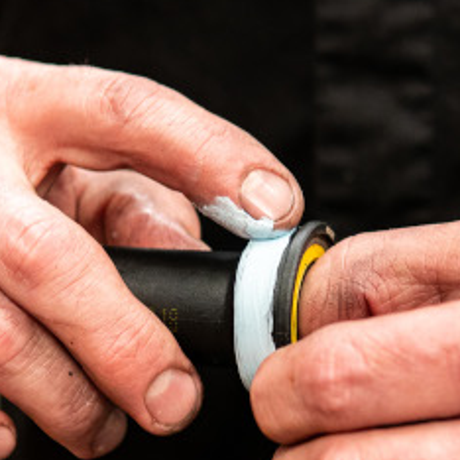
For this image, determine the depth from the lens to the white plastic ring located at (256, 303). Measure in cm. Approximately 41.3 cm.
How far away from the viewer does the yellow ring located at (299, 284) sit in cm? It's 41.8 cm away.
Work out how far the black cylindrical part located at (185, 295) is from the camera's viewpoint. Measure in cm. 42.4 cm from the camera.
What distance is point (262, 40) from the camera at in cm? It's about 49.4 cm away.
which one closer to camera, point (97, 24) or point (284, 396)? point (284, 396)
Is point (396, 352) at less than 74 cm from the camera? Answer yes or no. Yes
